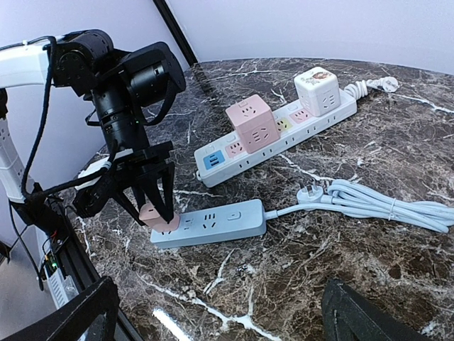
Suppose the white cube seen at [317, 85] is pushed on its right side, camera view. Does it slide toward the white power strip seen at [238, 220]?
Yes

An instruction says 'move ___ from the white cube seen at [317, 85] to reach the white power strip' in the camera's view. Which word would make it wrong, left or right?
Right

